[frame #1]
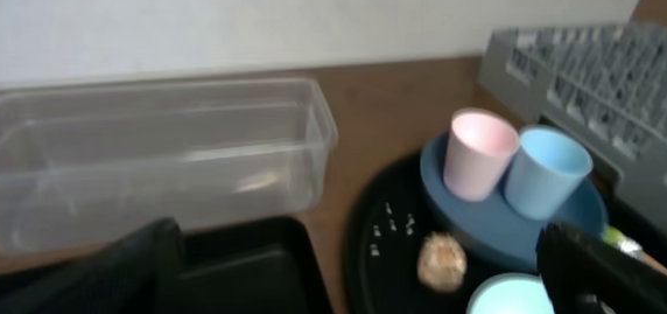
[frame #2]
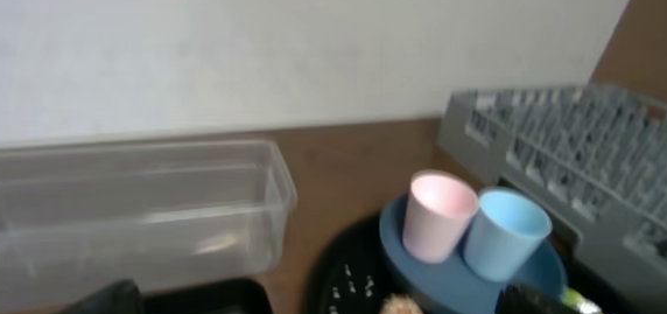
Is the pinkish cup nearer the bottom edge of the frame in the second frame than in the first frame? yes
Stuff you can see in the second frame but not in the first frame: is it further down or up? up
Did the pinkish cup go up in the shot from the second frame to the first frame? yes
